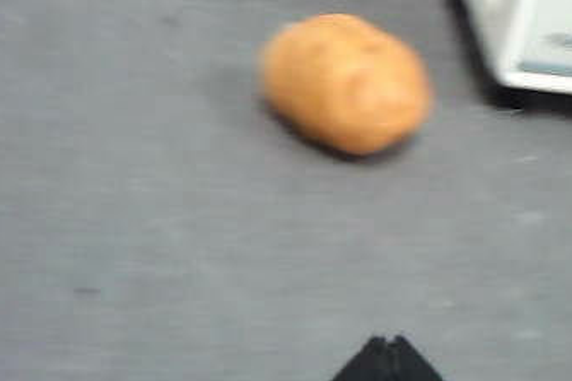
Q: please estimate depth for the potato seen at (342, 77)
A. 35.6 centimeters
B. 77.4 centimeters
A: A.
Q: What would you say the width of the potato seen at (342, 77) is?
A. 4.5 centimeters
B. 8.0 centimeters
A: B.
